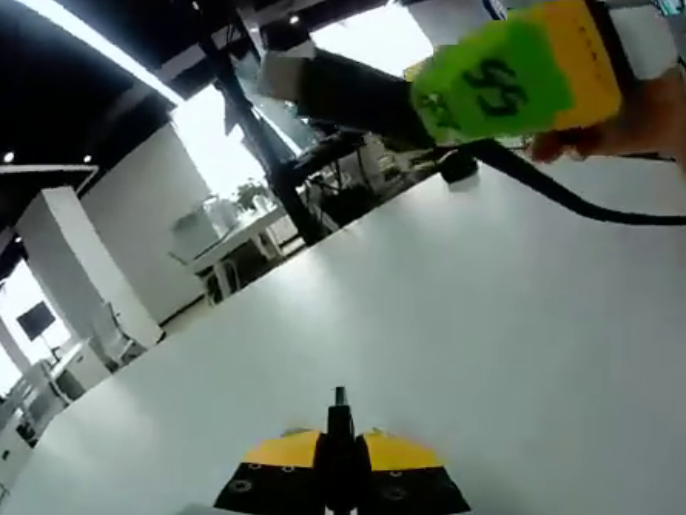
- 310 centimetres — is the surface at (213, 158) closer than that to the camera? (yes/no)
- No.
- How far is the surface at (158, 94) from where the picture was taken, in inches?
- 133.7 inches.
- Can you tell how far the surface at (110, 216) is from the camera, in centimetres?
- 415.3 centimetres.
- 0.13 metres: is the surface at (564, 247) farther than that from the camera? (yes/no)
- Yes.
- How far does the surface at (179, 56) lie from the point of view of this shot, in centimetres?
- 281.0 centimetres.
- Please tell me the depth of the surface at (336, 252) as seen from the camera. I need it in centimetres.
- 47.8 centimetres.
